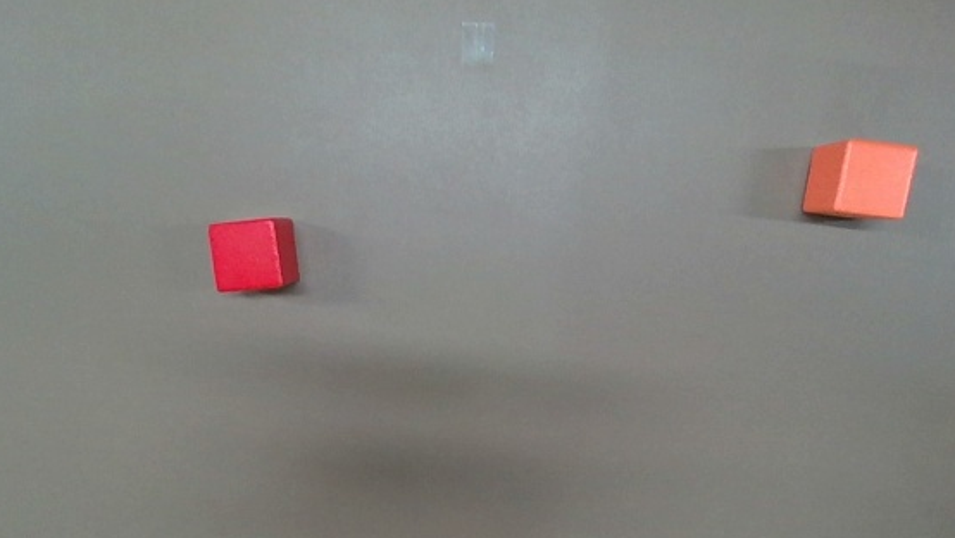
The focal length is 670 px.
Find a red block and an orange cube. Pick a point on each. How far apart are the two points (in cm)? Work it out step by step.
Red block: at (254, 257), depth ≈ 47.7 cm
Orange cube: at (859, 180), depth ≈ 46.3 cm
Difference across the image ≈ 42.9 cm
Depth difference = 47.7 − 46.3 = 1.4 cm
Total distance = √(difference across the image² + depth difference²) = √(42.9² + 1.4²) = 42.9 cm
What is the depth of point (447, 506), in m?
0.557
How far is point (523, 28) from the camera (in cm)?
49.0
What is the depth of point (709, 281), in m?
0.521
